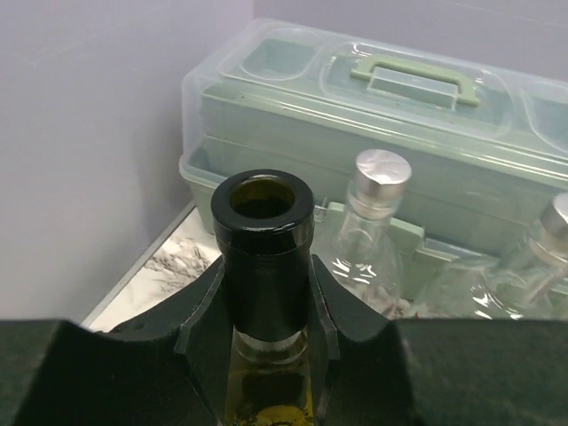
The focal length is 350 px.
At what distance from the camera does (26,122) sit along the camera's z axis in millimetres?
265

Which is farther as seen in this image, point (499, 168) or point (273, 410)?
point (499, 168)

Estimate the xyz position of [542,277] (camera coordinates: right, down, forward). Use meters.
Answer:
(0.158, 0.037, 0.213)

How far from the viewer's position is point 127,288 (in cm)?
39.8

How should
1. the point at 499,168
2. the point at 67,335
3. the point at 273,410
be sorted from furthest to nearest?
the point at 499,168 → the point at 273,410 → the point at 67,335

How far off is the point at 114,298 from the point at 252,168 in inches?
8.61

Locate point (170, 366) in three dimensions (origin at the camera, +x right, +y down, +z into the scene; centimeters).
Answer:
(-2.3, 2.9, 6.8)

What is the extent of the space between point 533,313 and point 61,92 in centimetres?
40.0

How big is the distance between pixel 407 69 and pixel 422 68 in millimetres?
15

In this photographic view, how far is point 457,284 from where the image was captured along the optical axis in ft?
0.846

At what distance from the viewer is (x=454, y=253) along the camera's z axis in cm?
32.1

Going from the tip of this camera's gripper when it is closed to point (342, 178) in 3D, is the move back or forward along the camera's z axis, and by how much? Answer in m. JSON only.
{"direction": "forward", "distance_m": 0.178}

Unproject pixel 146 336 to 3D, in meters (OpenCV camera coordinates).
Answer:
(-0.025, 0.021, 0.062)

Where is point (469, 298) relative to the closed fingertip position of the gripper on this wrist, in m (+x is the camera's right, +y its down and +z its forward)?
(0.139, 0.040, 0.101)

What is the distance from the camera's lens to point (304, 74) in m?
0.328

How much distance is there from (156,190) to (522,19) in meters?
0.505

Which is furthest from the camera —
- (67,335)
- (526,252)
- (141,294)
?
(141,294)

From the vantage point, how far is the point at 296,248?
3.94 inches

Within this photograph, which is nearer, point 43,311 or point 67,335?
point 67,335

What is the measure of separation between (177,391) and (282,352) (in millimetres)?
65

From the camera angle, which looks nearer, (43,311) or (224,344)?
(224,344)

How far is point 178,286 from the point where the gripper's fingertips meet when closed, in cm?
29.0

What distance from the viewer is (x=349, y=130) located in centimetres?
29.0

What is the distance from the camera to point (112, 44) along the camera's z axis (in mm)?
315

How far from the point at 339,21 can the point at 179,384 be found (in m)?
0.550

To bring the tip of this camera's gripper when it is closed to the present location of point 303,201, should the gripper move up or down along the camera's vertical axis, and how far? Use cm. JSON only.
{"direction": "up", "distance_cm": 2.4}

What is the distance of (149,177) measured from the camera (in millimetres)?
430
